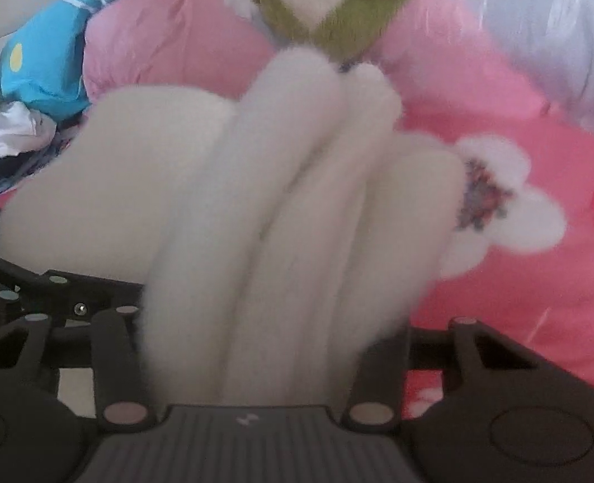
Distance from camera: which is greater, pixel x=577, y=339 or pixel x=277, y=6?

Pixel x=277, y=6 is further.

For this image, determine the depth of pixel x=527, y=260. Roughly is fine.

Its depth is about 29 cm.

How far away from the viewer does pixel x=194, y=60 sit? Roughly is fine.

I'd say 54 cm.

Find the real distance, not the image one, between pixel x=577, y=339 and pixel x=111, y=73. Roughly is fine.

Roughly 69 cm.

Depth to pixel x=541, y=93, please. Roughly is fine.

About 43 cm from the camera.

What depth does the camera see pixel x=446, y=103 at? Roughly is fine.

Roughly 48 cm from the viewpoint.

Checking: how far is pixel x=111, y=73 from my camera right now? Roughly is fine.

58 cm or so.

